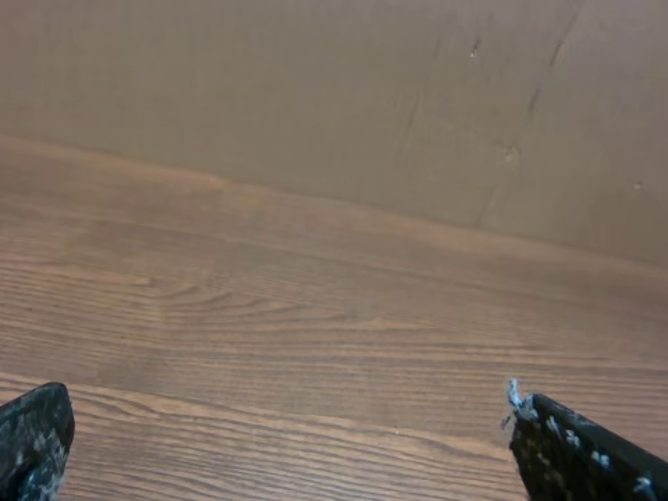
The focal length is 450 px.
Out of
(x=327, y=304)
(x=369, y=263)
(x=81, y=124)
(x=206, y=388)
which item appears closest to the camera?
(x=206, y=388)

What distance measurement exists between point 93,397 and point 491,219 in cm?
56.6

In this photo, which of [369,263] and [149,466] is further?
[369,263]

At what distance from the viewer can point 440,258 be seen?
0.555 m

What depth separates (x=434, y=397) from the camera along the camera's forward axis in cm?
35.1

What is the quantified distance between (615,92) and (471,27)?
0.692ft

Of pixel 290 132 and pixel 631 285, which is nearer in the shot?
pixel 290 132

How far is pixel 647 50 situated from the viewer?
57.4 centimetres

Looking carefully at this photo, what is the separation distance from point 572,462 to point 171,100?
581 mm

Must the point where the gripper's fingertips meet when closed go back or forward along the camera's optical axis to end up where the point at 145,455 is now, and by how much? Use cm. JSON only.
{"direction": "forward", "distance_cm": 15.3}

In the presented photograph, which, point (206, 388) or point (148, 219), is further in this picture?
point (148, 219)

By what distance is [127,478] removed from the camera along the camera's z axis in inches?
9.24

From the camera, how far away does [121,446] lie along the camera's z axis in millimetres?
249

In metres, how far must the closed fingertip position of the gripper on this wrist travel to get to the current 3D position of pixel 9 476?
0.053

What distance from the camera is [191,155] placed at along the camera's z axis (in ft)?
1.940

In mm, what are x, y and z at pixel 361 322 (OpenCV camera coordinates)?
(23, 64, 408)

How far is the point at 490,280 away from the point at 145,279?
0.378 m

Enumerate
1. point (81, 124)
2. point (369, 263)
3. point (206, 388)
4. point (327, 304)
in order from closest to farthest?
point (206, 388) < point (327, 304) < point (369, 263) < point (81, 124)

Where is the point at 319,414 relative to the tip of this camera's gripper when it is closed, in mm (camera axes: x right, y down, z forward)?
(-3, 78, 213)

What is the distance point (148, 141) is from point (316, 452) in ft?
1.523

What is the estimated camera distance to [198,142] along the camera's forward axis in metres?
0.584

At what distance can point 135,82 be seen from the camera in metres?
0.542

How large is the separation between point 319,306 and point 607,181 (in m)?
0.486

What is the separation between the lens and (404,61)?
557mm

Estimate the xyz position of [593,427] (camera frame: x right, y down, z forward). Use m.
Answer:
(0.044, 0.030, 0.079)

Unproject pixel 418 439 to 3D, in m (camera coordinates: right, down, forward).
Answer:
(0.057, 0.129, 0.313)

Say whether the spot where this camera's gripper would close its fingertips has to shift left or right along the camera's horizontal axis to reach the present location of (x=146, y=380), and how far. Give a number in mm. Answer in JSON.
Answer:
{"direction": "left", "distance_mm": 116}
